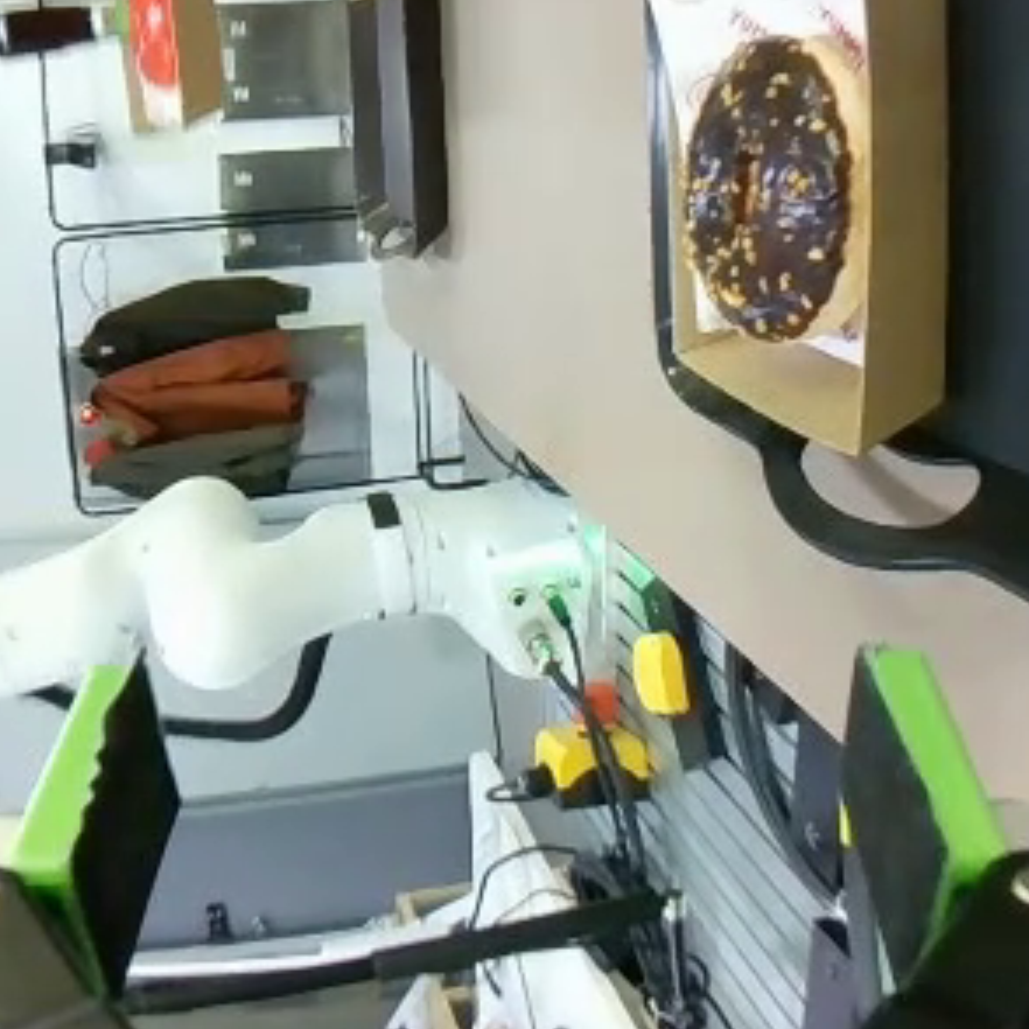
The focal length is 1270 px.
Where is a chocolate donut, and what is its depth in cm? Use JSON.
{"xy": [771, 145], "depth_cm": 36.8}
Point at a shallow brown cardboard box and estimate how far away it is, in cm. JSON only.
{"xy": [841, 404], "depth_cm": 34.8}
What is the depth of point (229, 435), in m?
4.406
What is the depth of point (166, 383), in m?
4.364
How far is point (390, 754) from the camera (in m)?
4.425
